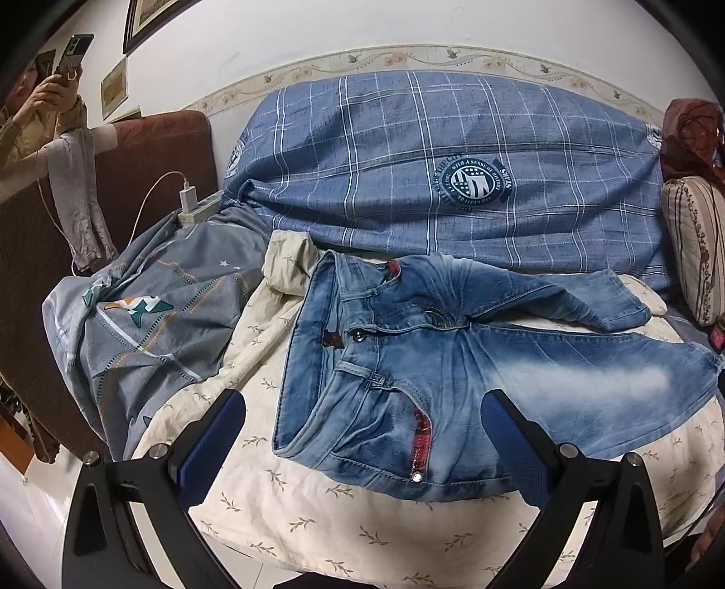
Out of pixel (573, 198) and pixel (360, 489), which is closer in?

pixel (360, 489)

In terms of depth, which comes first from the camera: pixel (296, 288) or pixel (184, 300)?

pixel (184, 300)

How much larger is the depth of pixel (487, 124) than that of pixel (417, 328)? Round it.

8 centimeters

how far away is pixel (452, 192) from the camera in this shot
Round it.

46 centimeters

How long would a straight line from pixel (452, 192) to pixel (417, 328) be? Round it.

28 centimeters

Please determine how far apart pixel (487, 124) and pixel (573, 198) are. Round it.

23 centimeters

